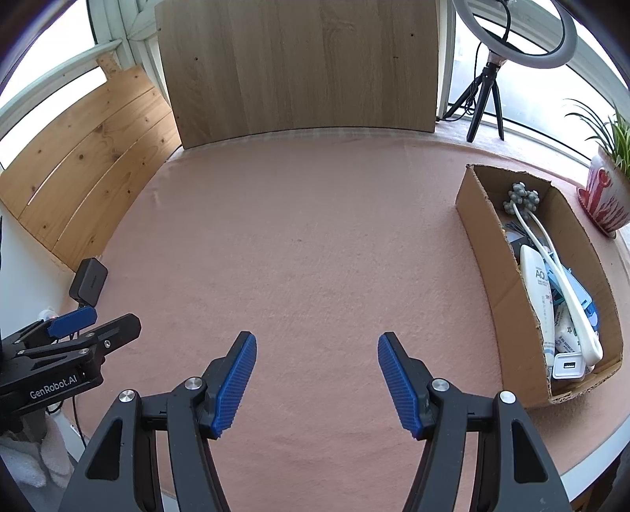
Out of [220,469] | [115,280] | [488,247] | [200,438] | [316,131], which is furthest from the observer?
[316,131]

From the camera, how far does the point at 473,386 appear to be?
0.148 m

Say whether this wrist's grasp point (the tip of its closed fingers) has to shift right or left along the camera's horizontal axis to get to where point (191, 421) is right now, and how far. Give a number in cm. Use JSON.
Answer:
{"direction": "left", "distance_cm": 3.7}

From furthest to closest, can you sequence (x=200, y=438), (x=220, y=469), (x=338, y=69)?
(x=338, y=69) > (x=220, y=469) > (x=200, y=438)

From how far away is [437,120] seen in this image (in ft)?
1.278

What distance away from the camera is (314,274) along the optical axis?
22.1 cm

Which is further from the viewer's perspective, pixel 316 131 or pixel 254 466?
pixel 316 131

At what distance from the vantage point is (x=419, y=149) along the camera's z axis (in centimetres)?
32.6

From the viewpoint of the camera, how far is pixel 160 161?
15.66 inches

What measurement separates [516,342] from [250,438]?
8.45 inches

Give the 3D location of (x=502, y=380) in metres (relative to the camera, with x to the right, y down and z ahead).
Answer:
(0.156, 0.090, 0.144)

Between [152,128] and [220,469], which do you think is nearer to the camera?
[220,469]

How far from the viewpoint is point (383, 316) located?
192mm

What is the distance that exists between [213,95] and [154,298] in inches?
15.19

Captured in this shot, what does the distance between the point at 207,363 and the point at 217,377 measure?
12.7cm

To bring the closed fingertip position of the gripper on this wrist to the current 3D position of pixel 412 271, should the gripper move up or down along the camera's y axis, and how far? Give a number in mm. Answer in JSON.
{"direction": "up", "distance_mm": 37}

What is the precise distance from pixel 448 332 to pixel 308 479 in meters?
0.160

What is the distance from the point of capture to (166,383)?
17.3 centimetres

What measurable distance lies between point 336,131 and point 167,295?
0.368m

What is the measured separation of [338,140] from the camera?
0.353 meters

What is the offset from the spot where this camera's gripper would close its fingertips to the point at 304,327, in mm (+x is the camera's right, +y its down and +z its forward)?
(-11, 8, 65)

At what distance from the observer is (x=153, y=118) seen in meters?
0.358

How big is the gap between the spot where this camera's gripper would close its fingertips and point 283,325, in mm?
74

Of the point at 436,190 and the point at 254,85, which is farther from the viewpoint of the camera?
the point at 254,85

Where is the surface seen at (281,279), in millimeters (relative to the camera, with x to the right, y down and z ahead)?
(-32, 7, 221)

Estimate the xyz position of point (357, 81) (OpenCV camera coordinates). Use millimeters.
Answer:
(70, -325, 315)

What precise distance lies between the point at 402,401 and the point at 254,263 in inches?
7.51
